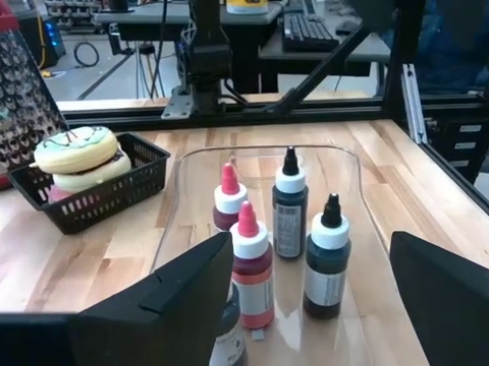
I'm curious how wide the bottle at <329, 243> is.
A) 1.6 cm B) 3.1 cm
B
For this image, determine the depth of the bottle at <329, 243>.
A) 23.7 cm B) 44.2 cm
A
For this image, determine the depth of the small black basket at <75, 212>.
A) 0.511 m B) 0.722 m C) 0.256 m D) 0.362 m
D
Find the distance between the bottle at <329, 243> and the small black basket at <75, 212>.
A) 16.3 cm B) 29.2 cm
B
